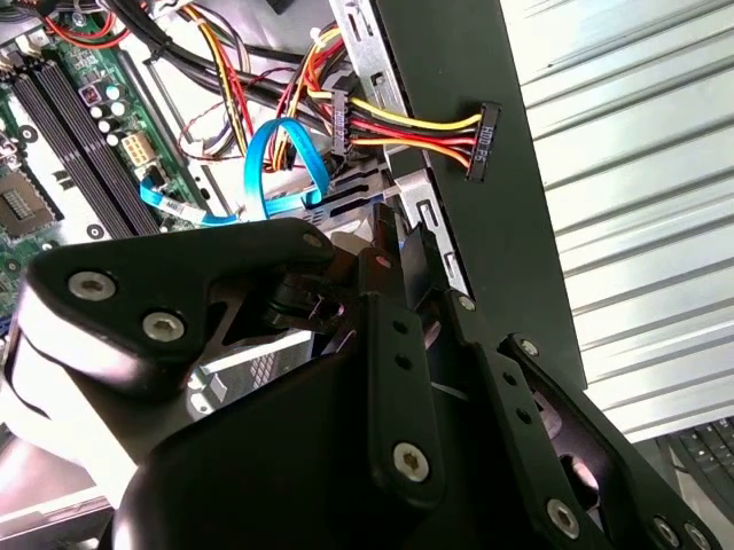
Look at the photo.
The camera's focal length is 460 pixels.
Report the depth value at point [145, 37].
About 23.6 cm.
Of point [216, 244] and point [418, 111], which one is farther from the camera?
Point [418, 111].
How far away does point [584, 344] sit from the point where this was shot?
About 40.9 cm.
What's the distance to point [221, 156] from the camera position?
About 31.3 cm.
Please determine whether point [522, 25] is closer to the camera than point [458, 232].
No.
